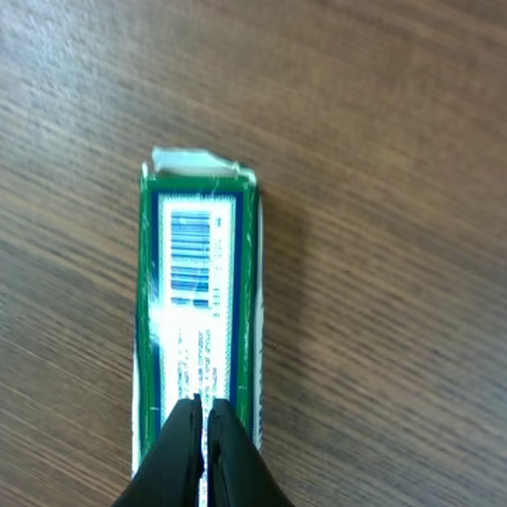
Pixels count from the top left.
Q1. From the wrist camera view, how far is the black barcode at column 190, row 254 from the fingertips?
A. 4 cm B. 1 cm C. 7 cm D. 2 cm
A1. A

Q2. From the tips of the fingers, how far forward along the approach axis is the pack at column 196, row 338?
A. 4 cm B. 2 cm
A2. B

